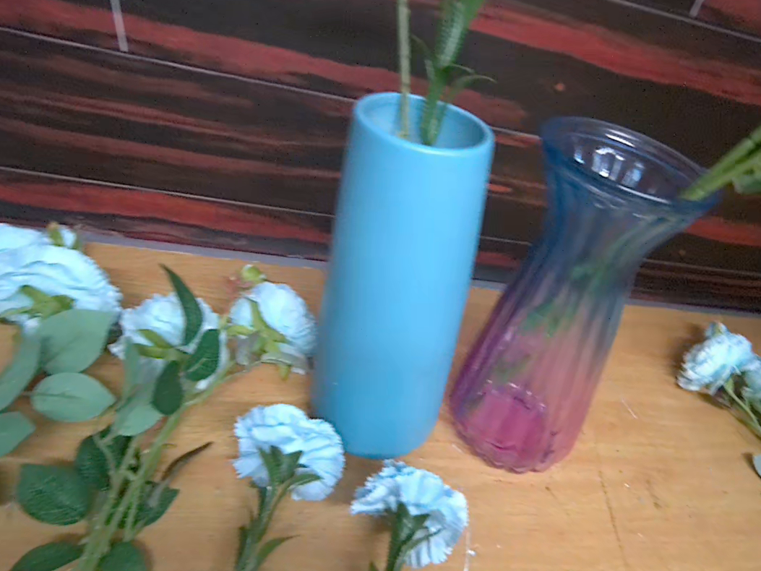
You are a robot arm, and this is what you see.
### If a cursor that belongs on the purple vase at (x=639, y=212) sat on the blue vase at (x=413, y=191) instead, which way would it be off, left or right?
left

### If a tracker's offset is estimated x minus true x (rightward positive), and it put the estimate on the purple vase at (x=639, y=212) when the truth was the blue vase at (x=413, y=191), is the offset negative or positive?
positive

